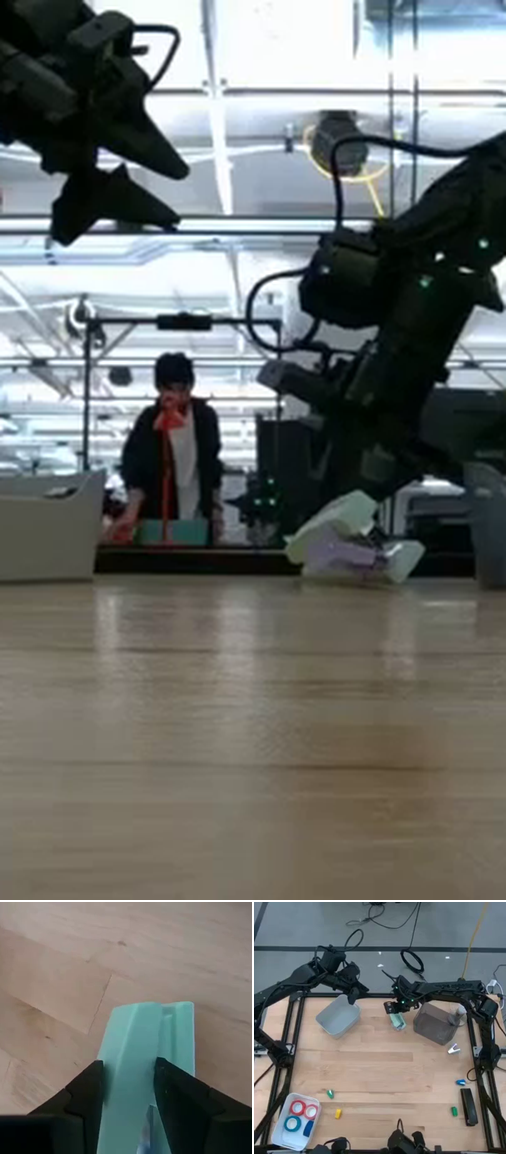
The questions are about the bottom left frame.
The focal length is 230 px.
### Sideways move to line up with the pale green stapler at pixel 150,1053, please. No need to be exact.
Right: 1 cm.

